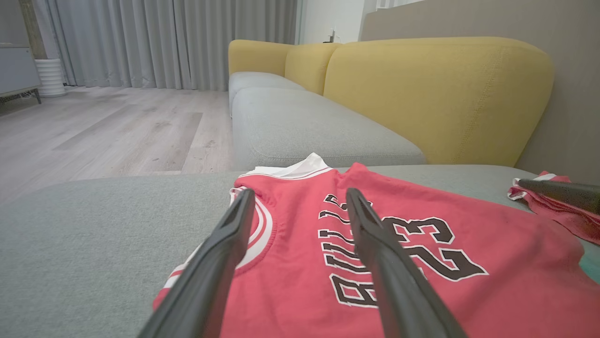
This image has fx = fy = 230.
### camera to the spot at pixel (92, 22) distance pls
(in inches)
100.2 in

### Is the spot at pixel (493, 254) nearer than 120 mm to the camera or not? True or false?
false

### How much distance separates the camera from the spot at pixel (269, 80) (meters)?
1.892 m

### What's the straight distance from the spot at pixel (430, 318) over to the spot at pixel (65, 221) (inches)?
14.3 in

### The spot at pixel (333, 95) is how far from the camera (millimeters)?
1455 mm

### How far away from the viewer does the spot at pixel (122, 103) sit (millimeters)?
2173 mm

